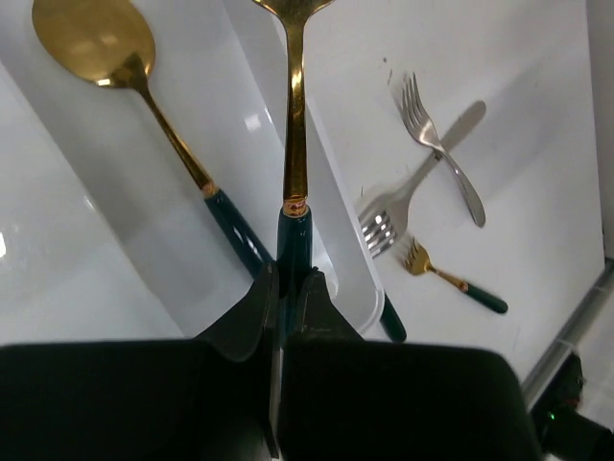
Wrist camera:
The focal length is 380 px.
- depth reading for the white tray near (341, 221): 21 cm
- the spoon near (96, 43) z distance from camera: 15 cm
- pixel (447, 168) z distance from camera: 31 cm
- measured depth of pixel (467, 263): 34 cm
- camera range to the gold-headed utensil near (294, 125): 12 cm
